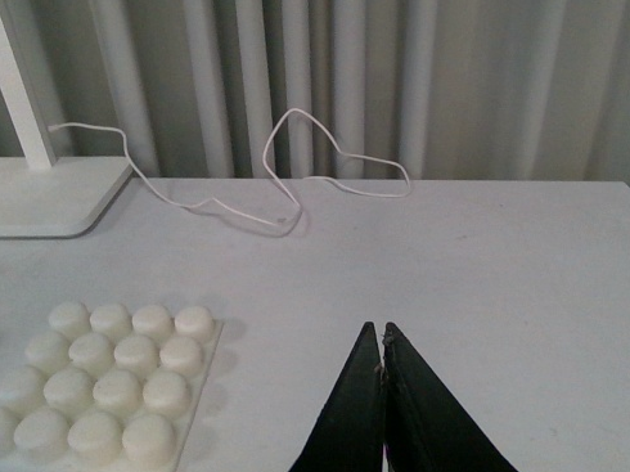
(1) Which lies at a shorter distance from the camera: the spot at column 224, row 120 or the spot at column 361, row 412?
Solution: The spot at column 361, row 412
(2) Quick one: depth of the spot at column 243, row 194 (cm)?
Solution: 56.6 cm
(3) Depth estimate for the spot at column 521, row 229, please. Use cm.
Solution: 49.8 cm
(4) Which of these two is further from the camera: the spot at column 363, row 145, the spot at column 166, row 333?
Solution: The spot at column 363, row 145
(5) Give the depth of the spot at column 243, row 91 relative to the camera. Use cm.
Solution: 59.1 cm
(6) How far off is the spot at column 361, row 412 from the spot at column 363, row 145 (cm)?
Solution: 55.0 cm
